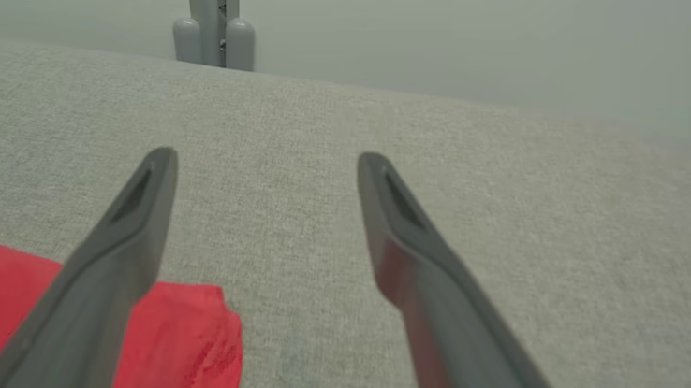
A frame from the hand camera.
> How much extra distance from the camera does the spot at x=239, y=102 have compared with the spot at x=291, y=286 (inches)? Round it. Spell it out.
three inches
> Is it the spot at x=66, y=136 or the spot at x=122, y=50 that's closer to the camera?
the spot at x=66, y=136
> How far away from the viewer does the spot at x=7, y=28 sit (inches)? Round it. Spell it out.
twenty-two inches
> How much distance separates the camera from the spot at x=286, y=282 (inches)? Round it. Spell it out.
eight inches
